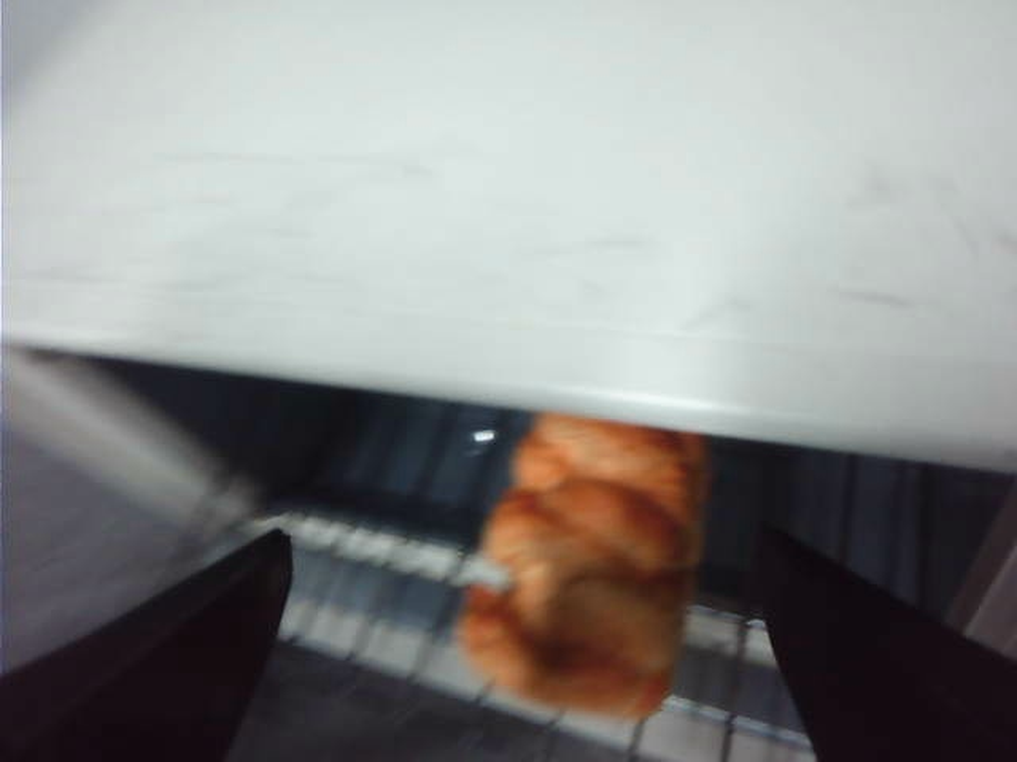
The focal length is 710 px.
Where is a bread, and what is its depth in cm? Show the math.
Pixel: (590, 558)
Opposite edges: (481, 539), (694, 586)
Size in pixels = √((694 - 481)² + (586 - 539)²) = 218 px
Actual size ≈ 5.6 cm
Depth = focal length · actual size / size in pixels = 710 · 5.6 / 218 = 18.2 cm
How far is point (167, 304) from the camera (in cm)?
14.8
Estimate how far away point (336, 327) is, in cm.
13.0
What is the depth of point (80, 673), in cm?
7.8
